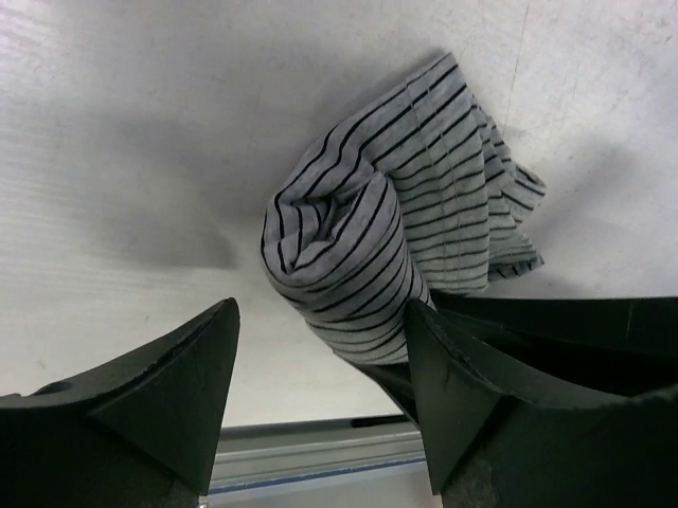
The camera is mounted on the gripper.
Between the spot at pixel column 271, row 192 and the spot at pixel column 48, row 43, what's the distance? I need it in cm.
7.1 centimetres.
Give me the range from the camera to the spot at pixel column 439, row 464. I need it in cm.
10.4 centimetres.
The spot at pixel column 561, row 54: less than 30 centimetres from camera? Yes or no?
Yes.
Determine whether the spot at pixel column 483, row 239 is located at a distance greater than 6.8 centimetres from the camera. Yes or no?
Yes.
